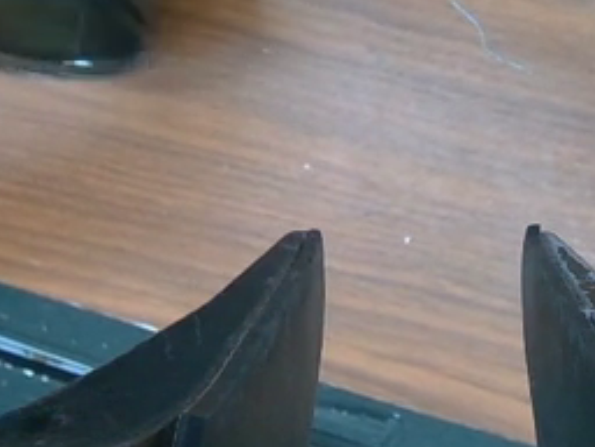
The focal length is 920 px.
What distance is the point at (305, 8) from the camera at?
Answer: about 14 in
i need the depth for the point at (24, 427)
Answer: about 3 in
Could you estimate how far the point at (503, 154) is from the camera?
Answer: about 13 in
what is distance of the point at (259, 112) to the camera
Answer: about 15 in
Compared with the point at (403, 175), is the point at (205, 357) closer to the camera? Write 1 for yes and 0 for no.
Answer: 1
